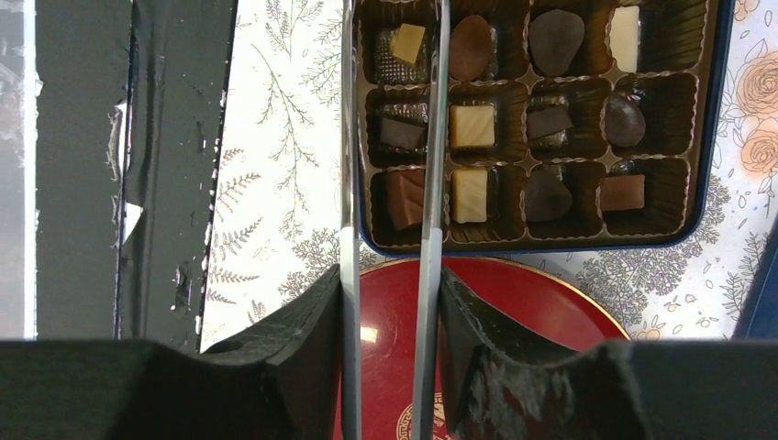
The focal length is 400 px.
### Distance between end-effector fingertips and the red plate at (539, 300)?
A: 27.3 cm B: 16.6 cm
B: 16.6 cm

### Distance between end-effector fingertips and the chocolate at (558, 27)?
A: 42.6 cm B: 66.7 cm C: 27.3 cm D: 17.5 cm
D: 17.5 cm

